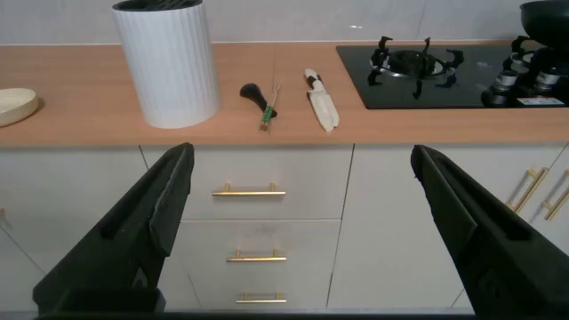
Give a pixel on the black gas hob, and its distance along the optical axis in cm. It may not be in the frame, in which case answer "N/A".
453,72, 70.3cm

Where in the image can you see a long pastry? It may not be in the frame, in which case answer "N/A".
N/A

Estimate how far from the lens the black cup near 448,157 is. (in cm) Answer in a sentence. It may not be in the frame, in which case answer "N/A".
N/A

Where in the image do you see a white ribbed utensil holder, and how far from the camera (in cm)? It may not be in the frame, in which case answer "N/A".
167,61, 44.0cm

